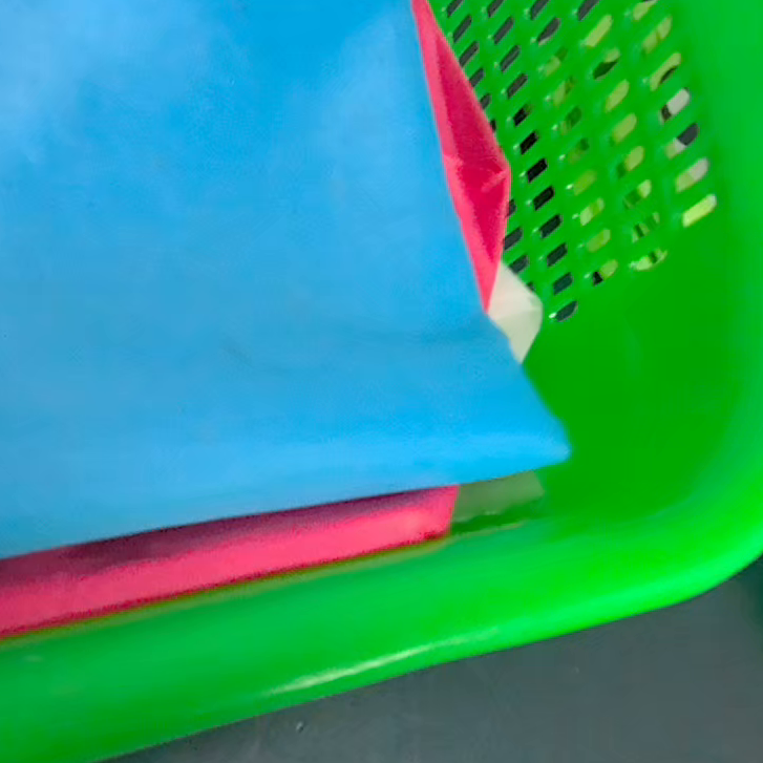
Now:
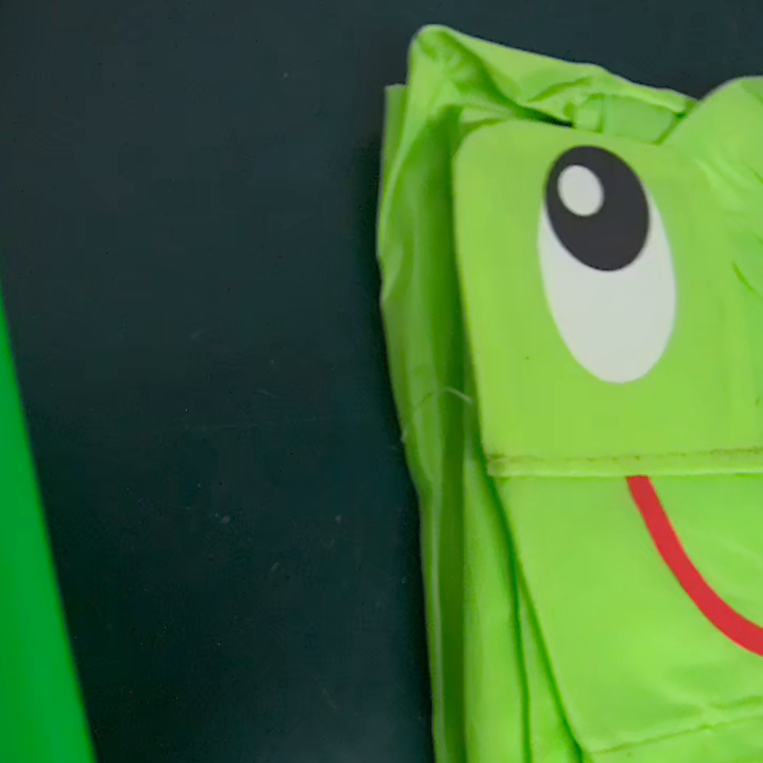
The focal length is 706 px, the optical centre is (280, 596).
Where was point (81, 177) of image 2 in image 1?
out of view
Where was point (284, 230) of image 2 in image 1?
out of view
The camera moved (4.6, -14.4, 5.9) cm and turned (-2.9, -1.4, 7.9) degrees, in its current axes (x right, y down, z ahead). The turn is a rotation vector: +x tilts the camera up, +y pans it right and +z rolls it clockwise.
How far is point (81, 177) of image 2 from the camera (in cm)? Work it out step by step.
Match in image 1: out of view, so can't triangulate
Depth by eye ≈ 15.8 cm
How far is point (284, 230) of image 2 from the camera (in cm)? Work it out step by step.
Match in image 1: out of view, so can't triangulate
Depth by eye ≈ 16.7 cm
